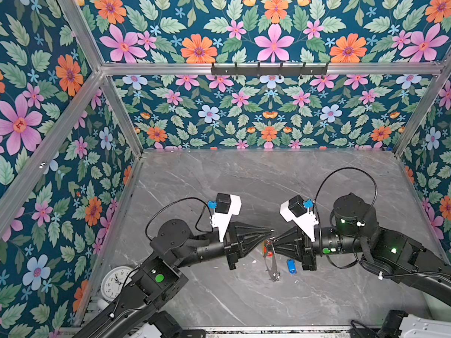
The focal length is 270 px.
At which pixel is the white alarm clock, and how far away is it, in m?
(116, 278), 0.836 m
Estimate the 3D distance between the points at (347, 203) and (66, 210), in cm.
81.0
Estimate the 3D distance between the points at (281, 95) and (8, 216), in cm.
88.6
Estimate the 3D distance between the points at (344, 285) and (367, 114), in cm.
68.0
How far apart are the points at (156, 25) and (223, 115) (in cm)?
39.4
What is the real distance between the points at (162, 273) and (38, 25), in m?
0.723
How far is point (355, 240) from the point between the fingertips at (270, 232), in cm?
17.2
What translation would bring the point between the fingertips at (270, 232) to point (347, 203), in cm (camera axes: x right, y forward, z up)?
13.9, -7.5, 7.0
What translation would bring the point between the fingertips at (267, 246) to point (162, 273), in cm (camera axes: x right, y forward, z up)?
-20.4, -8.3, -3.2
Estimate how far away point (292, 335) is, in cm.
77.8
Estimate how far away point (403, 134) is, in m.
1.185
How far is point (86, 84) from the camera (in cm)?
88.4
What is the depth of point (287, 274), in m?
0.884
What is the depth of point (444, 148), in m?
0.978
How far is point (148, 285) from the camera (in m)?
0.504
